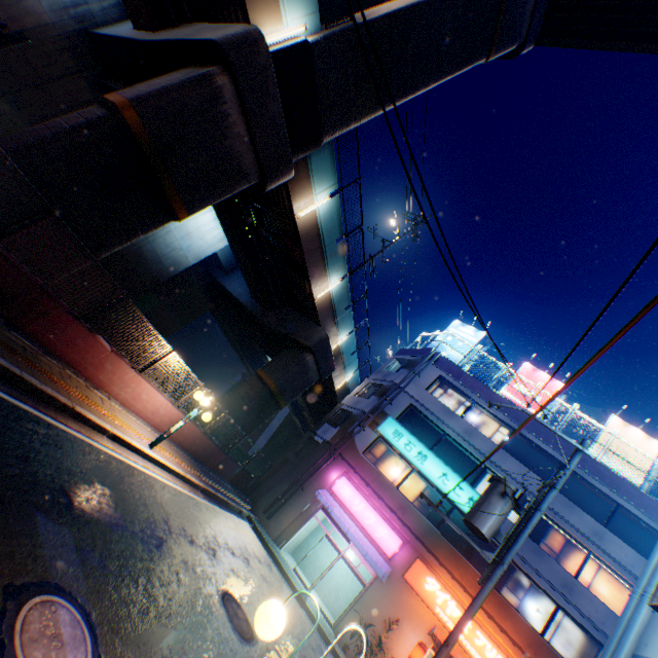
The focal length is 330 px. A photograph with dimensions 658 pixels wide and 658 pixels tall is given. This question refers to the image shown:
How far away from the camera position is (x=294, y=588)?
14953 millimetres

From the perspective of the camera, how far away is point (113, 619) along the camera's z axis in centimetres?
450

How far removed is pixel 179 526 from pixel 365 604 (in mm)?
12205

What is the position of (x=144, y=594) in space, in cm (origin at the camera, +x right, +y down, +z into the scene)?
(-306, 440, 545)

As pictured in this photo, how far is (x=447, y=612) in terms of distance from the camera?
596 inches

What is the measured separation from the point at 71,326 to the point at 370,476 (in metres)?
16.5

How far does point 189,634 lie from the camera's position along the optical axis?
5.79 m

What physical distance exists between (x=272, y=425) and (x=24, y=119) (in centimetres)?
4489

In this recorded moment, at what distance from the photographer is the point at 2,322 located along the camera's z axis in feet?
23.4

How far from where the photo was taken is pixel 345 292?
1978cm

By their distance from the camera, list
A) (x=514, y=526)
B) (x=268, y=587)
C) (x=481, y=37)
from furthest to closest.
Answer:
1. (x=481, y=37)
2. (x=268, y=587)
3. (x=514, y=526)

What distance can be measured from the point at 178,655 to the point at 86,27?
20466 mm

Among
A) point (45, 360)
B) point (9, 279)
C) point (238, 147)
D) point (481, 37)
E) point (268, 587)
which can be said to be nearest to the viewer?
point (9, 279)

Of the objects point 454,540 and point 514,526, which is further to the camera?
point 454,540

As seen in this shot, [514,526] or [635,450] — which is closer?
[514,526]

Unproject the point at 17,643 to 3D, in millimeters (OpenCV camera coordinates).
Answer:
(-3054, 3084, 3230)

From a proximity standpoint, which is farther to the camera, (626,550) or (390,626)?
(626,550)

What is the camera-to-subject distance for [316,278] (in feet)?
56.7

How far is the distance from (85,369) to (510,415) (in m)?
21.6

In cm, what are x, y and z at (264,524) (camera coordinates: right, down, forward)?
(-356, 1086, 1825)

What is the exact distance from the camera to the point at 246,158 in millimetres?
10633

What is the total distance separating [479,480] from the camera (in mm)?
18812

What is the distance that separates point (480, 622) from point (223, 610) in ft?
45.7
